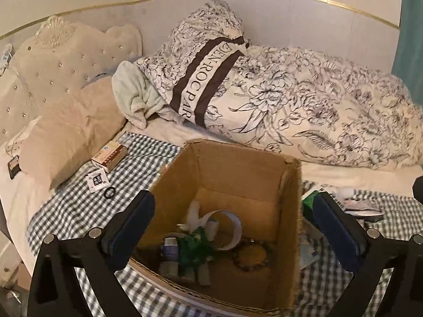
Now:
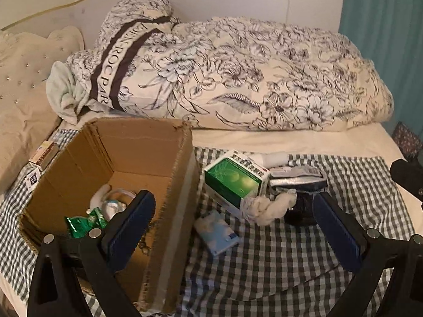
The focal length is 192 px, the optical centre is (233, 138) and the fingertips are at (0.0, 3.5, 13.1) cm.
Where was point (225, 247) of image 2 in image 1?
[308, 263]
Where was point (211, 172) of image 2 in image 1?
[305, 201]
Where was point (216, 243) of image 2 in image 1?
[303, 259]
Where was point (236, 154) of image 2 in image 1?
[323, 187]
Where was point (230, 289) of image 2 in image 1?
[310, 296]
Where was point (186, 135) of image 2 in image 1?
[299, 172]
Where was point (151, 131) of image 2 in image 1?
[260, 161]
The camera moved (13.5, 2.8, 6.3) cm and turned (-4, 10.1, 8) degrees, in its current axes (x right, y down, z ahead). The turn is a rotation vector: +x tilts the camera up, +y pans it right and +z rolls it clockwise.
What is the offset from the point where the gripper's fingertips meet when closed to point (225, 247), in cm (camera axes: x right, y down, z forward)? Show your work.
Same point in image 1: (308, 263)
Lens distortion: too large to triangulate
Depth ≈ 27.0 cm
Right of the camera ≈ -1.3 cm
Down from the camera ≈ 17.4 cm
From the fingertips = (right, down, depth) − fingertips = (-1.3, 17.4, 27.0) − (0.0, 3.5, 13.1) = (-1.3, 13.9, 13.9) cm
Would the fingertips close on that exact spot? no
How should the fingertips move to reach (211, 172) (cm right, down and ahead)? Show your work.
Same point in image 1: (305, 201)
Lens distortion: too large to triangulate
Depth ≈ 32.1 cm
Right of the camera = (x − centre x) × depth / focal length = (211 − 233) × 32.1 / 192 = -3.7 cm
Down from the camera = (y − centre y) × depth / focal length = (172 − 138) × 32.1 / 192 = 5.7 cm
From the fingertips = (right, down, depth) − fingertips = (-3.7, 5.7, 32.1) − (0.0, 3.5, 13.1) = (-3.7, 2.2, 19.0) cm
Would the fingertips close on that exact spot? no
